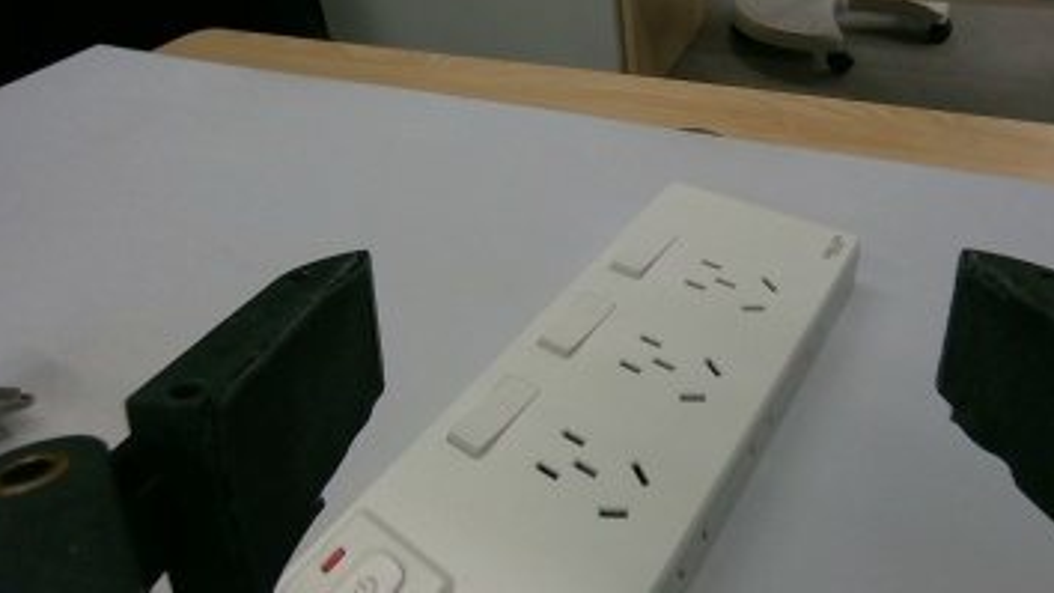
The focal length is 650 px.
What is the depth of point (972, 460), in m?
0.20
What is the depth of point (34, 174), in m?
0.41
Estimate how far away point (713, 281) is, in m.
0.24
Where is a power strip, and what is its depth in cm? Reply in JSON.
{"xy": [564, 490], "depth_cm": 18.1}
